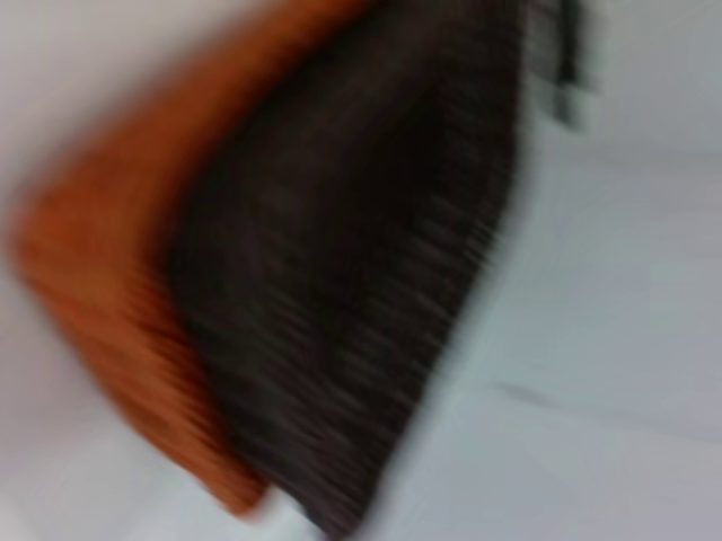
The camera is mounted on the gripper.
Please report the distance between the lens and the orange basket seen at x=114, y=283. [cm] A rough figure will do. 21
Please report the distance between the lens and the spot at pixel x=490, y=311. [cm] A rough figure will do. 82
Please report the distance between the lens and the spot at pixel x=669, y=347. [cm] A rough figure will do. 73
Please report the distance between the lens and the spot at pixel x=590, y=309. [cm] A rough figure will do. 79
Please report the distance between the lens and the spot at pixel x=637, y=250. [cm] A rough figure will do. 85
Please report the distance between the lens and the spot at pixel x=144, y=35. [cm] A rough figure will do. 31
